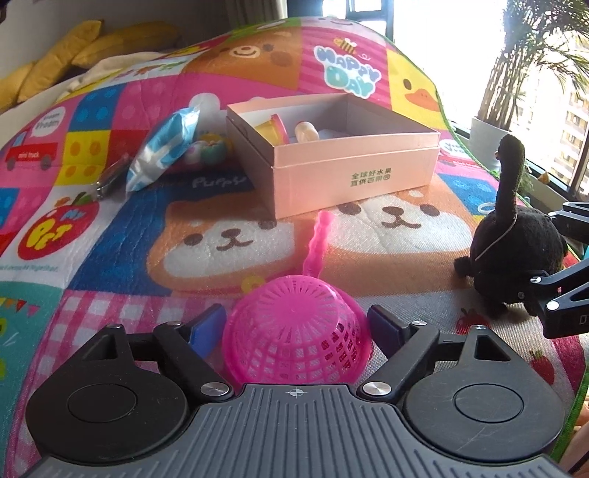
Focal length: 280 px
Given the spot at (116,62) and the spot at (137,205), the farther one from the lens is the spot at (116,62).
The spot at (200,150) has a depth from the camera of 298 millimetres.
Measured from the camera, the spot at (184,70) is 347 millimetres away.
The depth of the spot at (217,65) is 356 millimetres.
